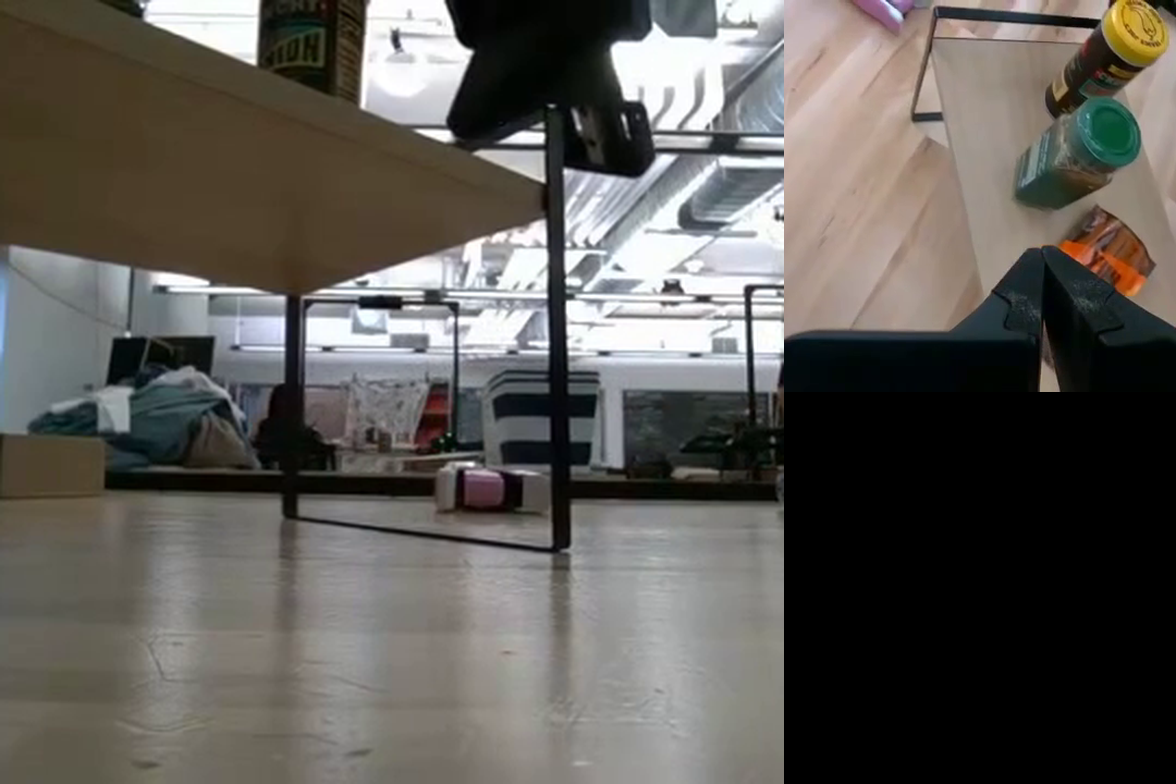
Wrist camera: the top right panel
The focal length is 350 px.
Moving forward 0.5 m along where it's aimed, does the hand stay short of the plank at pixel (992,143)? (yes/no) No.
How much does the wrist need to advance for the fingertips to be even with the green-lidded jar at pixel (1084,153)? 12.5 cm.
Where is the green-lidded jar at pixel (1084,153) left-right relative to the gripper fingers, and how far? 4.0 cm right.
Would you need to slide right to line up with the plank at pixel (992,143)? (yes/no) No.
